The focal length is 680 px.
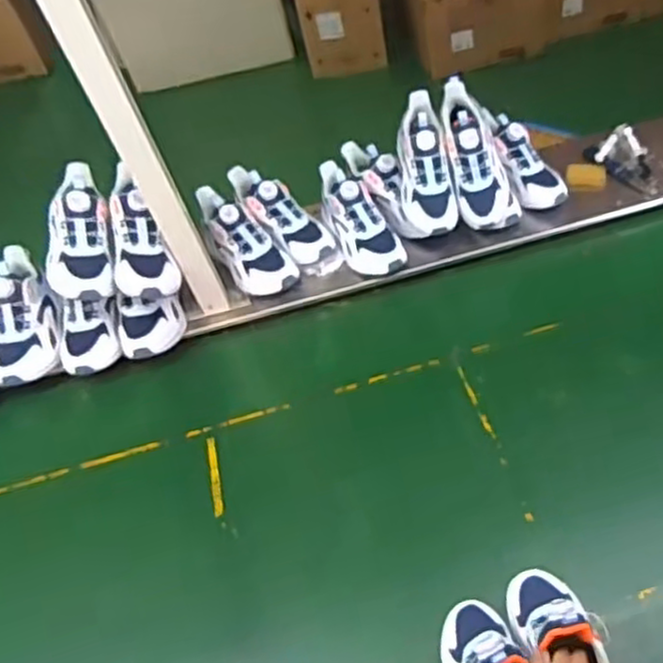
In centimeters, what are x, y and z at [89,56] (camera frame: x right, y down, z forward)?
(-25.2, -29.7, 88.2)

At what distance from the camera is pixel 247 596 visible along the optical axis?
0.881 m

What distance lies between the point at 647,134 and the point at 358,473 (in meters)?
0.999

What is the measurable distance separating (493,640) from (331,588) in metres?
0.315

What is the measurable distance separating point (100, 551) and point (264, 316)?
43.3 centimetres

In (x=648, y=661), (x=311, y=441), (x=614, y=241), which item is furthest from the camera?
(x=614, y=241)

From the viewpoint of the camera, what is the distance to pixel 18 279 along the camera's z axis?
1.163 m

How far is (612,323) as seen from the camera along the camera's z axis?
3.337 ft

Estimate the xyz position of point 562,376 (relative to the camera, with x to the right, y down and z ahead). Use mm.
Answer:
(367, 71, 1029)

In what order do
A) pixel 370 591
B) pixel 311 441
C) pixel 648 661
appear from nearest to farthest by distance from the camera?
pixel 648 661 → pixel 370 591 → pixel 311 441

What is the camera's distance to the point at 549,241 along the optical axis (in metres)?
1.185

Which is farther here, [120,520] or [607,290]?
[607,290]

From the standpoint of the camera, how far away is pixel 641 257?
1.056 m

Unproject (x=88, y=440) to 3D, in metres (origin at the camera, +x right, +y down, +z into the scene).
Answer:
(-0.349, 0.174, 1.125)

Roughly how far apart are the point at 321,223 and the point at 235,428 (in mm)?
382

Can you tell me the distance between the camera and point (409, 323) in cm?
114.2

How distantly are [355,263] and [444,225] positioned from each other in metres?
0.159

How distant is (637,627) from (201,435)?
64.7 centimetres

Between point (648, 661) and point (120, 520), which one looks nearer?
point (648, 661)

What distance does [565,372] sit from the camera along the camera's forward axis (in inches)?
40.43

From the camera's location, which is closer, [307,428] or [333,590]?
[333,590]

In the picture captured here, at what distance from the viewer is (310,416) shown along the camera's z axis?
1.024 meters

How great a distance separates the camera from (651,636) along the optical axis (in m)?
0.676
